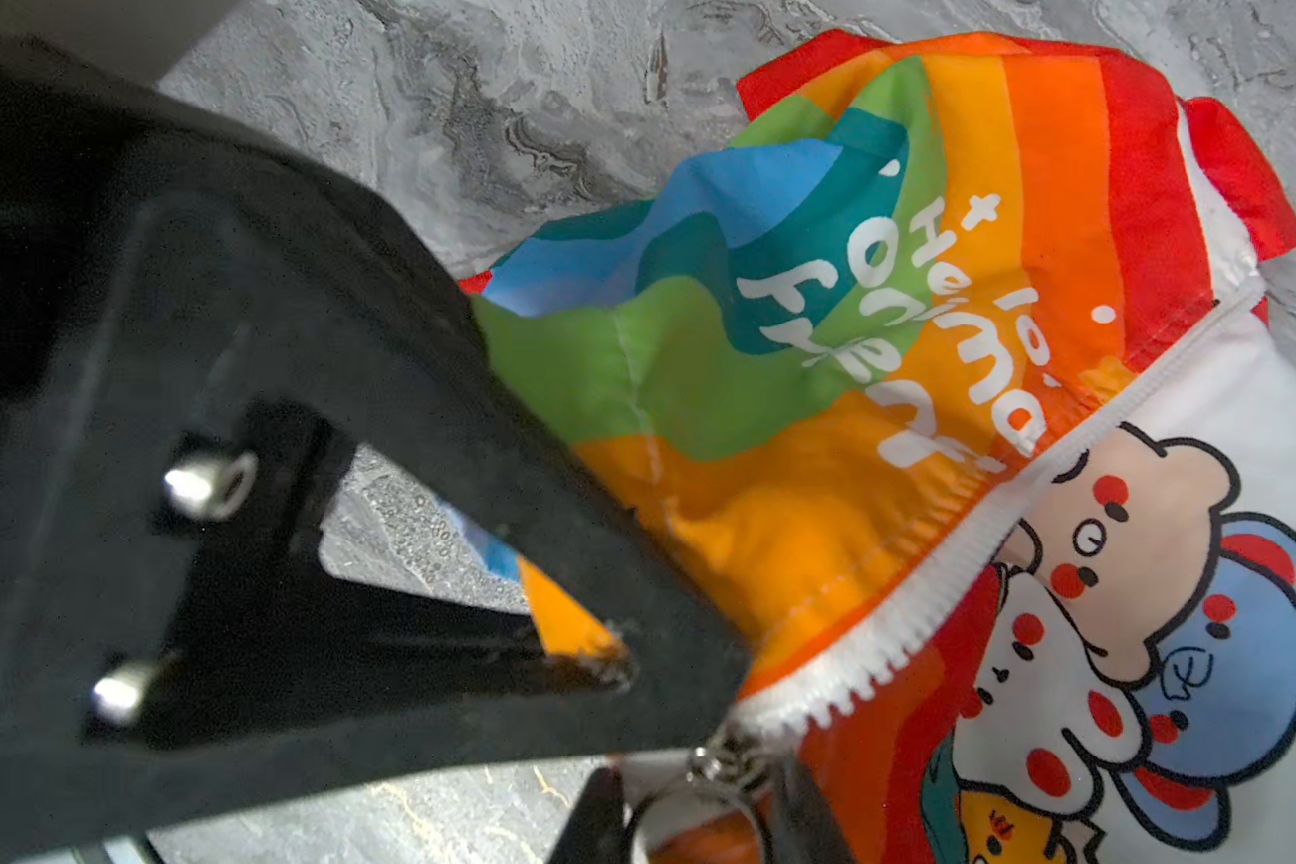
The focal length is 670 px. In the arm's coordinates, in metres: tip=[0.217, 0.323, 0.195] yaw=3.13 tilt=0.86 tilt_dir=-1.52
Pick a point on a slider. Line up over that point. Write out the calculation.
Slider: at (725, 758)
Where the gripper would land: (690, 803)
Error right in the picture ~ 0.005 m
Error up in the picture ~ 0.005 m
Picture right, in the arm's axes = (cos(yaw), sin(yaw)) = (cos(3.13), sin(3.13)) = (-1.000, 0.012)
Picture up, in the arm's axes = (-sin(yaw), cos(yaw)) = (-0.012, -1.000)
Move = error right * picture right + error up * picture up = 0.005 * (-1.000, 0.012) + 0.005 * (-0.012, -1.000) = (-0.005, -0.005) m
Goal = tip + move = (0.217, 0.323) + (-0.005, -0.005) = (0.212, 0.318) m
Length of the move = sqrt((-0.005)**2 + (-0.005)**2) = 0.007 m
Lined up before the move (within 0.02 m)? 0.007 < 0.02, so yes
